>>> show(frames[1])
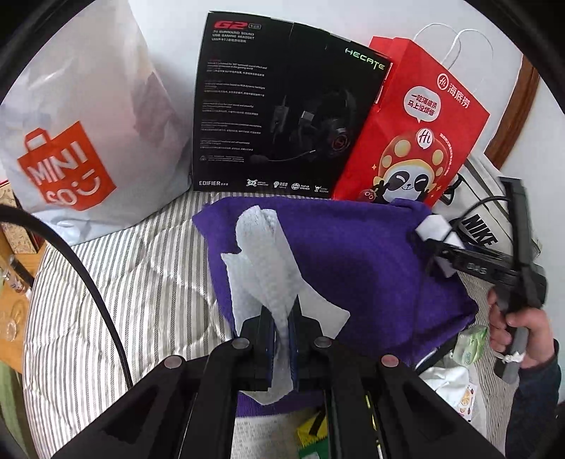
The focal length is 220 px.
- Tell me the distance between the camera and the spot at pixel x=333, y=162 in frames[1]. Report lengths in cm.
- roughly 28 centimetres
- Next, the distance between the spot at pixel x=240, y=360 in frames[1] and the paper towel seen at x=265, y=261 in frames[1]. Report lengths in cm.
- roughly 5 centimetres
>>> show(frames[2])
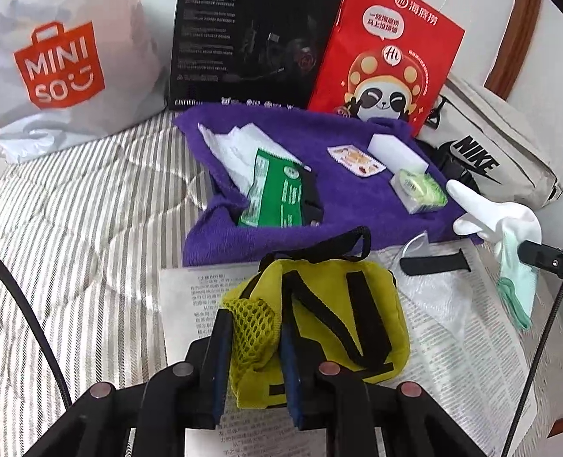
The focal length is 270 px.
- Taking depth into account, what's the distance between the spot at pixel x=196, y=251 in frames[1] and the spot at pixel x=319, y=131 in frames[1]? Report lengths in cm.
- roughly 20 centimetres
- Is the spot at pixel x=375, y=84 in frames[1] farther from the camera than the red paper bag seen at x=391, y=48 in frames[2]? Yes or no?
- no
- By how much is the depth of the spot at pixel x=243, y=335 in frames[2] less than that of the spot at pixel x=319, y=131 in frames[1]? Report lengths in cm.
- 13 centimetres
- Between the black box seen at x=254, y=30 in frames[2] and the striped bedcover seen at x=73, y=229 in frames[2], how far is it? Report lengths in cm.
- roughly 31 centimetres
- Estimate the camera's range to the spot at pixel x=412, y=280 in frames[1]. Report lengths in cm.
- roughly 26 centimetres
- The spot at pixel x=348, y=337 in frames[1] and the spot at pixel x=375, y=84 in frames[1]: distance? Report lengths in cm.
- roughly 28 centimetres
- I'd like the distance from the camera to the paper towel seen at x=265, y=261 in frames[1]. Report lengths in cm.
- roughly 11 centimetres
